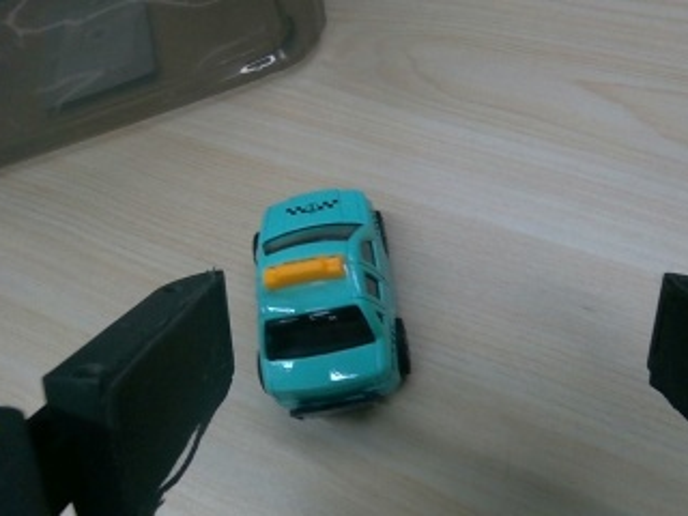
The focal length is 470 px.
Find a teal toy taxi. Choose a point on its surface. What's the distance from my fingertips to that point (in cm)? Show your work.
Where the fingertips would meet: at (433, 284), depth ≈ 11.2 cm
Teal toy taxi: at (332, 338), depth ≈ 11.7 cm
Ahead = object depth − fingertip depth = 11.7 − 11.2 = 0.5 cm
Right of the fingertips ≈ -2.5 cm
Down from the fingertips ≈ 1.4 cm
Straight-line distance = √(ahead² + right² + down²) = √(0.5² + (-2.5)² + 1.4²) = 2.9 cm
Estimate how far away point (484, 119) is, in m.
0.18
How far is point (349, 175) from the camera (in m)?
0.17
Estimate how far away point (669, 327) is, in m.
0.09
